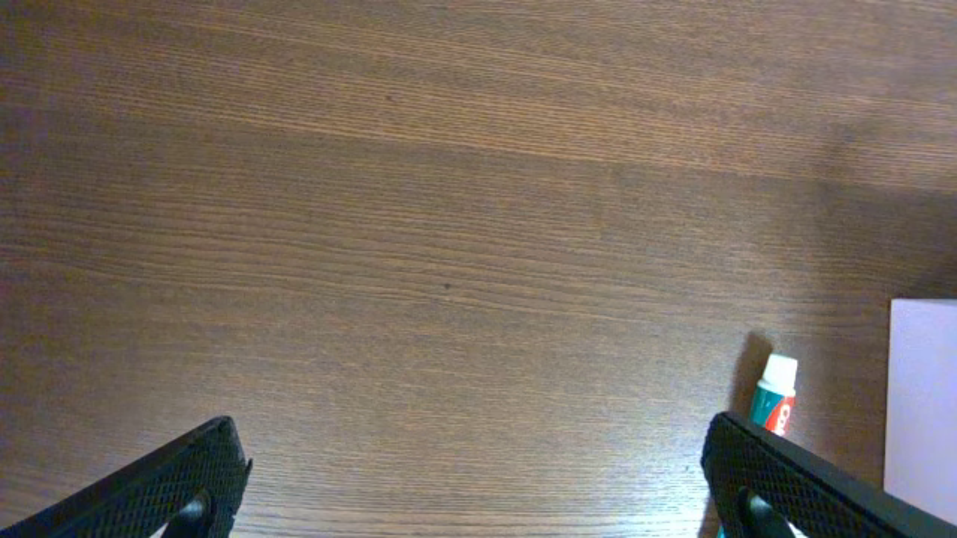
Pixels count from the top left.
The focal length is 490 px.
Q1. Can the camera see the toothpaste right now? Reply YES or NO.
A1. YES

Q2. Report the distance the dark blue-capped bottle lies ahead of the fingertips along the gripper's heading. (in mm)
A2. There isn't a dark blue-capped bottle in this view.

